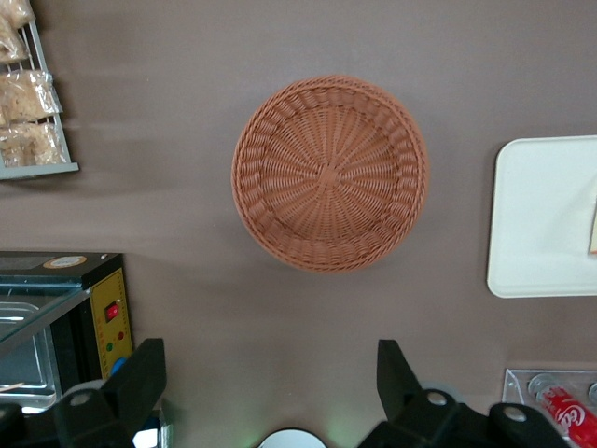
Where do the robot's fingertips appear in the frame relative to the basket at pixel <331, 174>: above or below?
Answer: below
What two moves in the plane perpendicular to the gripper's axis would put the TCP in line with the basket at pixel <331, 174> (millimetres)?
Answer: right by 64 mm; up by 69 mm
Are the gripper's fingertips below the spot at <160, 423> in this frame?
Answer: no
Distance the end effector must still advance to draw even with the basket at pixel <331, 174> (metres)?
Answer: 0.435 m
